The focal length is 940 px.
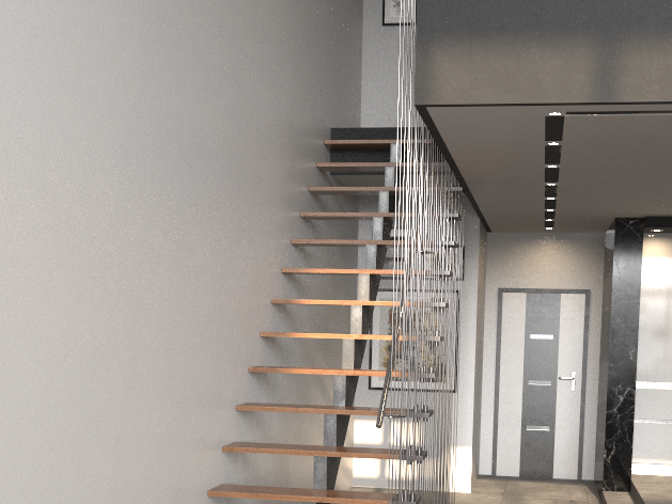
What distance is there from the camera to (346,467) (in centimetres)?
881

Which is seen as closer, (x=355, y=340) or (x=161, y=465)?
(x=161, y=465)

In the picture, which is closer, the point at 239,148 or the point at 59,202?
the point at 59,202

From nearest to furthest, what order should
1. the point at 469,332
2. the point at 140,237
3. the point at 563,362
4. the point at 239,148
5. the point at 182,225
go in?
the point at 140,237 → the point at 182,225 → the point at 239,148 → the point at 469,332 → the point at 563,362

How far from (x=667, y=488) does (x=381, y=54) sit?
15.9ft

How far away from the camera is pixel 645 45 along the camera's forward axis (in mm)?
4359

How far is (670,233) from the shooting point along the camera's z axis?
28.8 ft

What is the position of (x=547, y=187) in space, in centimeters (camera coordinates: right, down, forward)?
(156, -47, 699)

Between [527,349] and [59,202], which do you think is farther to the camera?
[527,349]

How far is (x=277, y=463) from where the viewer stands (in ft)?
21.3

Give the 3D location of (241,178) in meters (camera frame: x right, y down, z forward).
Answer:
(-0.56, -0.43, 5.82)

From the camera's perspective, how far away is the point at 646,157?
5656 millimetres

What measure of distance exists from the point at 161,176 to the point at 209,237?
691 millimetres

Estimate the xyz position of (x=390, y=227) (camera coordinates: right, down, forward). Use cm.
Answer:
(42, -18, 733)

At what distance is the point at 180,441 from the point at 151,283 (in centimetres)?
87

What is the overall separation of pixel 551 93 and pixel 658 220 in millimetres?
4391

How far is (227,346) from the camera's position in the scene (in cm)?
550

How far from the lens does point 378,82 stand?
9373mm

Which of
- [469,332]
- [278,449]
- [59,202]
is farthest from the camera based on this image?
[469,332]

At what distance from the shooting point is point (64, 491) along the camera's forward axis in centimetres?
362

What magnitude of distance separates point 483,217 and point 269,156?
10.2ft

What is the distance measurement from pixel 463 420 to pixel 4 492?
245 inches

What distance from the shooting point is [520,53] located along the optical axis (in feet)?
14.7
